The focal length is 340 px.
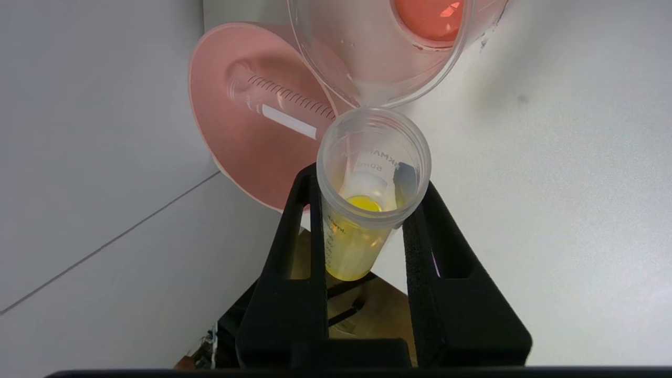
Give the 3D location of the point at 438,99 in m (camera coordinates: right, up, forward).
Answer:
(0.078, 0.064, 0.249)

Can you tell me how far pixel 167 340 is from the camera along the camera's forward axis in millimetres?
572

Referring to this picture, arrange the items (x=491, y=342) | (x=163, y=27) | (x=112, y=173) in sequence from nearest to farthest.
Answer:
(x=491, y=342)
(x=163, y=27)
(x=112, y=173)

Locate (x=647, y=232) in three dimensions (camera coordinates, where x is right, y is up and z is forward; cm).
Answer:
(20.7, -3.0, 22.0)

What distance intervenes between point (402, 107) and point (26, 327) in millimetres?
411

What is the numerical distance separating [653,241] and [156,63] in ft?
1.352

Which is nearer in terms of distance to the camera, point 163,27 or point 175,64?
point 163,27

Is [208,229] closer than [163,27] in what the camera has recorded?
No

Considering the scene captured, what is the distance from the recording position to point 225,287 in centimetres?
67.5

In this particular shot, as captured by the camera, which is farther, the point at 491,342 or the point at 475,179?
the point at 475,179

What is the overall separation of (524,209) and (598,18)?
5.21 inches

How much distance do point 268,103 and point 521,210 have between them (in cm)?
21.5

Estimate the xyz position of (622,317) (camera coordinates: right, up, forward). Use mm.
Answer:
(225, -101, 260)

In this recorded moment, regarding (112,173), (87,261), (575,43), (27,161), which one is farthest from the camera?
(87,261)

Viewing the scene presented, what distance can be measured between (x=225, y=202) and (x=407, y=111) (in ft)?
1.175

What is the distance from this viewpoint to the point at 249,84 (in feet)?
0.907

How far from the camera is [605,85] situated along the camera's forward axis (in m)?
0.192

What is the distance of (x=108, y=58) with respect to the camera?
0.271m

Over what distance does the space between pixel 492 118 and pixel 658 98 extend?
8.4cm

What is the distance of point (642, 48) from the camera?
176mm

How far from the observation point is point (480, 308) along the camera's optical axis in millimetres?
71

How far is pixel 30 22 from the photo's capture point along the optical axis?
0.219 m

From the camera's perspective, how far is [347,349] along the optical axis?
0.062 metres
